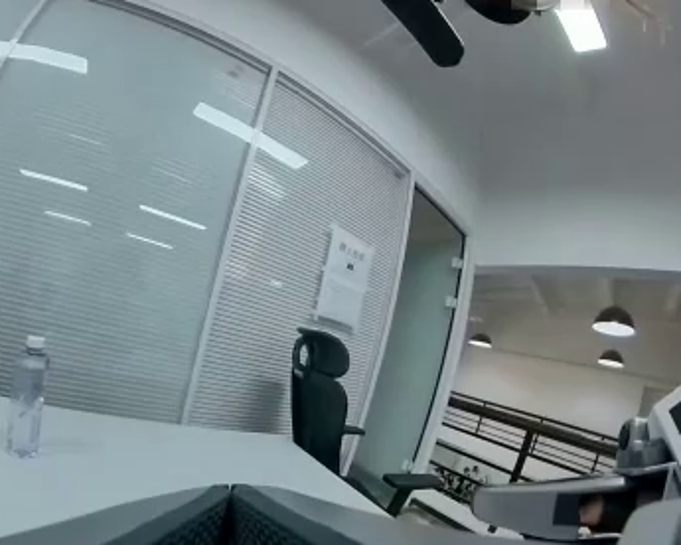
<question>How far off is the office chair located at (318, 401) from whoever took this picture, in m? Roughly is fine. Just the number.</question>
<answer>1.0</answer>
<question>Could you estimate how far the surface at (403, 233) is from the camera, in m? Roughly is fine. Just the number.</question>
<answer>2.0</answer>
<question>I'm checking: the surface at (437, 395) further than 1m from the camera?</question>
<answer>Yep.</answer>
<question>how much further is the surface at (277, 192) than the surface at (231, 226) from the cam
(Unit: m) Roughly is fine. Just the number.</question>
<answer>0.2</answer>
<question>What's the 3D distance the office chair located at (318, 401) to the surface at (231, 226), in m? Roughly is fine. Just the number.</question>
<answer>0.8</answer>
<question>If I'm looking through this camera, how far away is the surface at (350, 162), in m? Roughly is fine. Just the number.</question>
<answer>1.7</answer>
<question>How far is the surface at (263, 336) away from the surface at (350, 162), in m? Roughly is fine. Just the number.</question>
<answer>1.1</answer>
<question>How far does the surface at (263, 336) lie from the point of view of this shot, in m? Roughly is fine. Just the number.</question>
<answer>1.3</answer>
